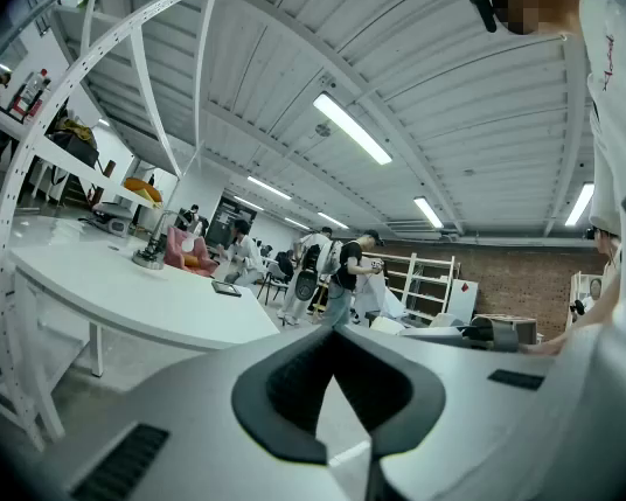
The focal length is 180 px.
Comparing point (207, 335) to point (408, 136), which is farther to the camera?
point (408, 136)

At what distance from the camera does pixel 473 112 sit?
1019 mm

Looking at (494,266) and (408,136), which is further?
(494,266)

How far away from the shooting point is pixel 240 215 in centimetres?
515.1

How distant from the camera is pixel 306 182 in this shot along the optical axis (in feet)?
13.010

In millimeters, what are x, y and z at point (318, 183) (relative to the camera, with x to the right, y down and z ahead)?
(103, -1518, 3844)

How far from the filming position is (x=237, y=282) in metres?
2.251

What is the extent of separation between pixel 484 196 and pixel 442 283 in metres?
2.018

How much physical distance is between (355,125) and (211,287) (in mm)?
1855

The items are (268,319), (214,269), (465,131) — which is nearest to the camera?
(268,319)

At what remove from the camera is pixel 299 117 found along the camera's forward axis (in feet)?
6.738

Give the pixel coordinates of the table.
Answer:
(133,296)

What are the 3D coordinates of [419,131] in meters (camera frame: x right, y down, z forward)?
(1.240, -1.401, 1.584)

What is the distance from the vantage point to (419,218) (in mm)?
3830

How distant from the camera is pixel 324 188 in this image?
395.4 centimetres

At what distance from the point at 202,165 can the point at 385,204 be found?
498.0cm

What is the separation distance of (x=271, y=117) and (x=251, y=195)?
2.990 m

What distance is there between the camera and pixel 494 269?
8.909ft
